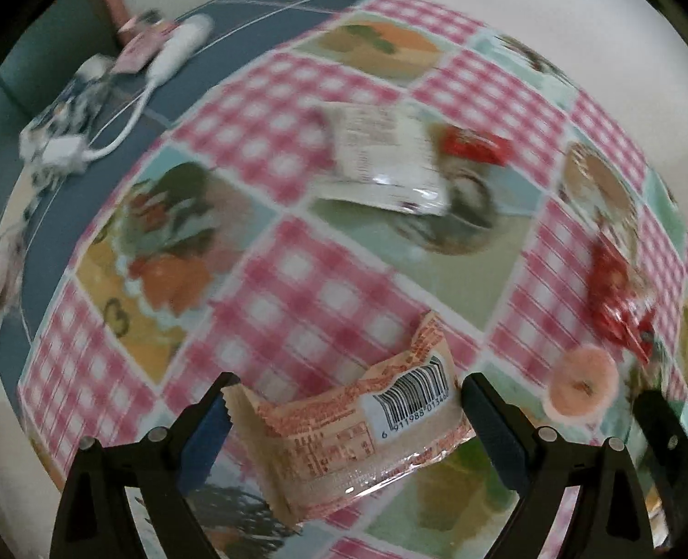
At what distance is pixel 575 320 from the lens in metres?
0.135

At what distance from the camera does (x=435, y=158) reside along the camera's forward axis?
0.516 feet

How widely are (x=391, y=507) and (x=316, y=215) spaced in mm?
159

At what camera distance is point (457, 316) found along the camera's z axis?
13.4cm

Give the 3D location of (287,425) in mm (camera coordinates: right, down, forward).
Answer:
(-20, 50, 87)

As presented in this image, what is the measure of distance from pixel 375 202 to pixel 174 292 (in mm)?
116

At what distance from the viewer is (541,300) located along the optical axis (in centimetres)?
13.7

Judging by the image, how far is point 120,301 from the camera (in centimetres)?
13.1

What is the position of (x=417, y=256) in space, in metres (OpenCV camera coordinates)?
(0.038, -0.012, 0.141)

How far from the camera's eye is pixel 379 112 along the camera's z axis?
0.142 meters

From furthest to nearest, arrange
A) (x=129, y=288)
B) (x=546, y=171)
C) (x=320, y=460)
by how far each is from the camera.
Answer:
1. (x=546, y=171)
2. (x=129, y=288)
3. (x=320, y=460)

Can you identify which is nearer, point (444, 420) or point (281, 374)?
point (444, 420)

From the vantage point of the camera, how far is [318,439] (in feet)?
0.279

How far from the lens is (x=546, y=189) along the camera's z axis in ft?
0.515

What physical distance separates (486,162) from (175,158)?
0.684ft

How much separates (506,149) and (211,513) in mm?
277

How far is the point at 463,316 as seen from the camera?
0.439 ft

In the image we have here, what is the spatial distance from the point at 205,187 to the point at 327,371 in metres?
0.127

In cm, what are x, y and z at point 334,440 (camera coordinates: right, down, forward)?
(-0.4, 5.5, 8.5)

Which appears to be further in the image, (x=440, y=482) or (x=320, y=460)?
(x=440, y=482)

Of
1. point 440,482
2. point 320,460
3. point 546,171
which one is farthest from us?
point 546,171

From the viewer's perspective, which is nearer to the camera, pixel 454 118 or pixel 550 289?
pixel 550 289

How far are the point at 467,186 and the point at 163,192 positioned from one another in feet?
0.623
